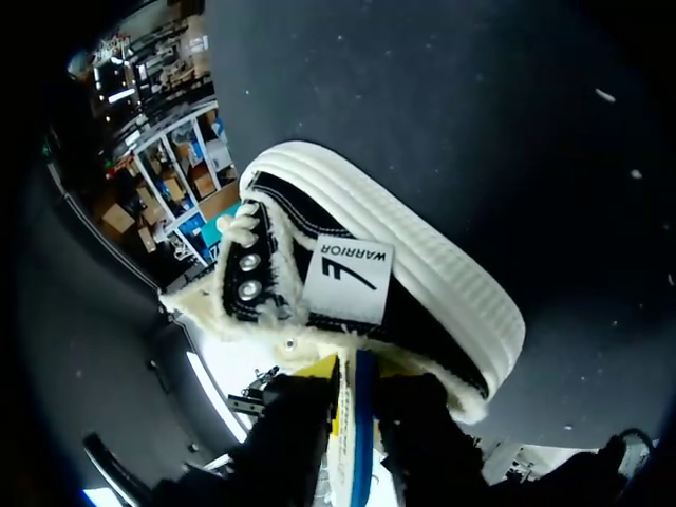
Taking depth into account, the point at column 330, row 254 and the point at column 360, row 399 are 2.6in apart.
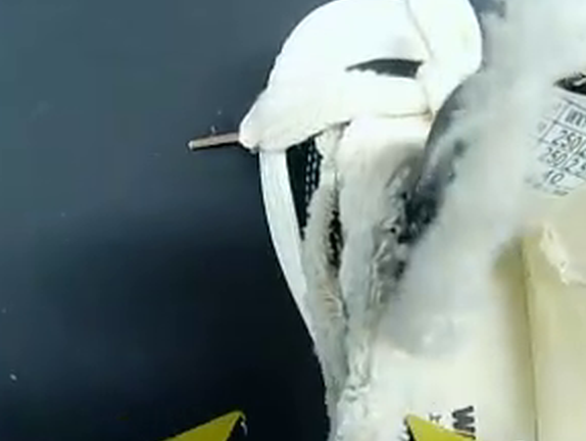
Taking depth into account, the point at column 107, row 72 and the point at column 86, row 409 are 5.7in apart.
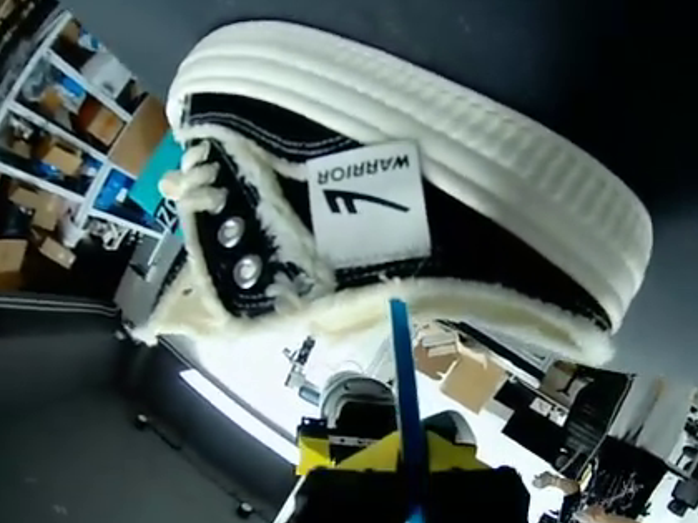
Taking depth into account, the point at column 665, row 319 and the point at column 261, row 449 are 146.3in apart.
